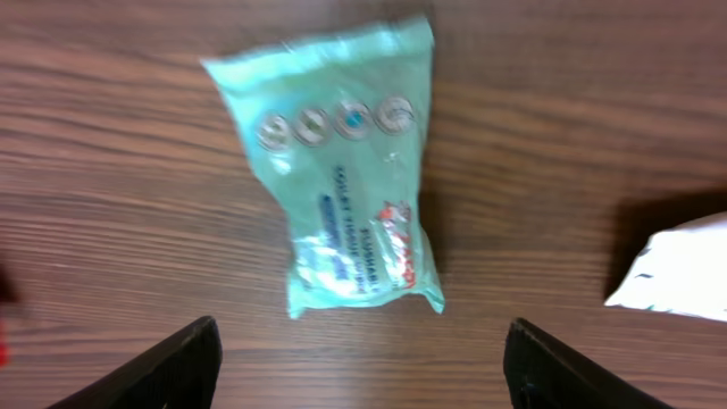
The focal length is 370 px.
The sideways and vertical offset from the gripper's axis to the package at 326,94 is 0.5 in left and 2.0 in up.
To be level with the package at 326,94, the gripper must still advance 2.6 in.
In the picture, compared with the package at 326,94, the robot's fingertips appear lower.
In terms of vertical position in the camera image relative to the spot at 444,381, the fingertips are further up.
